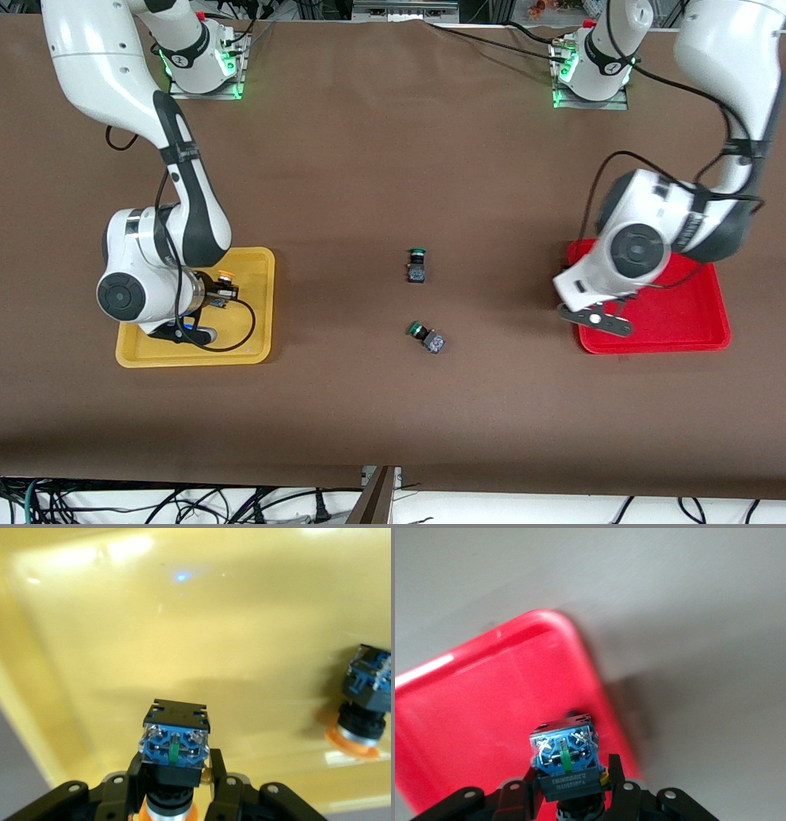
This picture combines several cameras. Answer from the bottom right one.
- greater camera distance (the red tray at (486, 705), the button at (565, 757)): The red tray
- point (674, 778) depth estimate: 0.293 m
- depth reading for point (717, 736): 0.269 m
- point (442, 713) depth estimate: 0.315 m
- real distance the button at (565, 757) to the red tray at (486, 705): 0.213 m
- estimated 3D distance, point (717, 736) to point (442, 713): 0.348 m
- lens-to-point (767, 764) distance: 0.271 m
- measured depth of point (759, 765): 0.272 m
